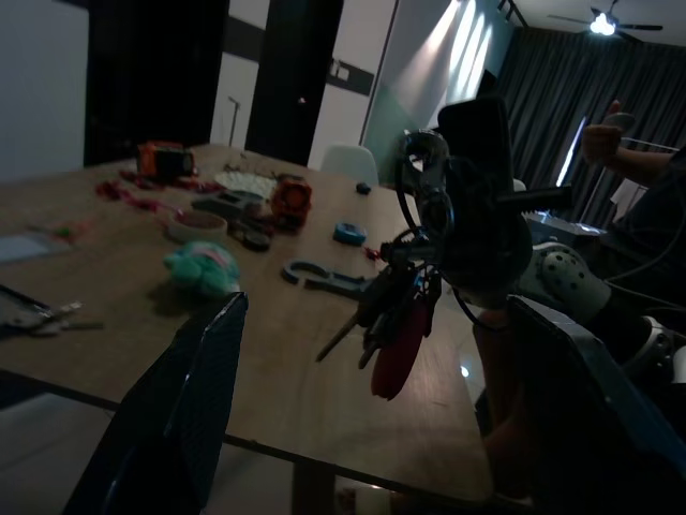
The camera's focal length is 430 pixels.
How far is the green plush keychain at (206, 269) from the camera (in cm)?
47.4
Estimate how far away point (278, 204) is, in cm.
73.7
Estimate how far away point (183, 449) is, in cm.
6.5
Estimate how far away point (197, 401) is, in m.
0.073
